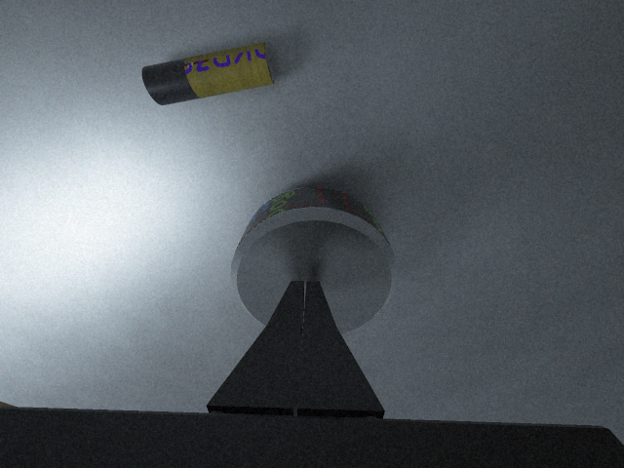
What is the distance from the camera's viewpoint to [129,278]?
163 mm

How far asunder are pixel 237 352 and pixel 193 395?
0.280ft

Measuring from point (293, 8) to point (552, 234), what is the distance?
7.27 inches

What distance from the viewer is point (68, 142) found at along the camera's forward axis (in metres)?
0.120

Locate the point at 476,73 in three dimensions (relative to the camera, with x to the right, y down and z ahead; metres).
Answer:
(0.072, -0.070, 0.106)

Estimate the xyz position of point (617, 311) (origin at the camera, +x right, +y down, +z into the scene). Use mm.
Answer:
(229, 58, 182)

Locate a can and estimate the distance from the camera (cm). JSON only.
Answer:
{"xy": [317, 252], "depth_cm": 11.1}

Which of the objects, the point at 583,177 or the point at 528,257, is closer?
the point at 583,177

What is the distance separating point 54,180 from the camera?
0.129 m

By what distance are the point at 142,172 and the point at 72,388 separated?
24.8 centimetres

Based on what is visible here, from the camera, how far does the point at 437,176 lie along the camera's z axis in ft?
0.425

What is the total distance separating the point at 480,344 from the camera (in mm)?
201

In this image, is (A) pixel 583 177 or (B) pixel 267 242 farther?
(A) pixel 583 177

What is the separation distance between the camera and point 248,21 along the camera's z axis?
0.319ft

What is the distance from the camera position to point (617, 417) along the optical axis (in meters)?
0.265

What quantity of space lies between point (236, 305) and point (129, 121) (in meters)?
0.126

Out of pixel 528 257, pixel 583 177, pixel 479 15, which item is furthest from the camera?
pixel 528 257

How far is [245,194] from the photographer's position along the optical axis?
13.4 centimetres

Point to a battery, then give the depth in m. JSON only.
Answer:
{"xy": [210, 74], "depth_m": 0.094}
